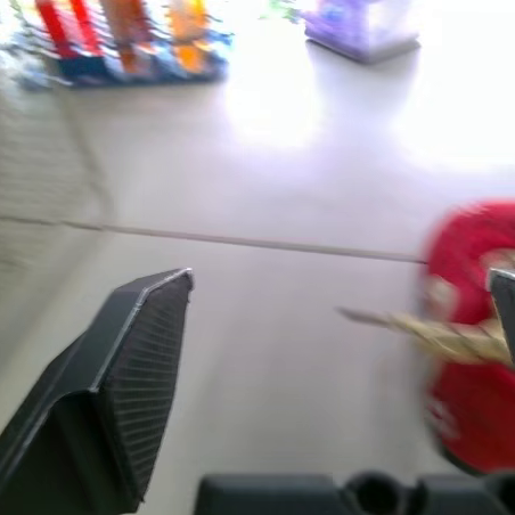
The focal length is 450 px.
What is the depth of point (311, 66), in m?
0.497
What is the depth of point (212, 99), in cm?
44.8
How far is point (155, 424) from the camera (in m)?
0.078
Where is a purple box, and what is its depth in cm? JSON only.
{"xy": [360, 24], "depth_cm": 45.2}
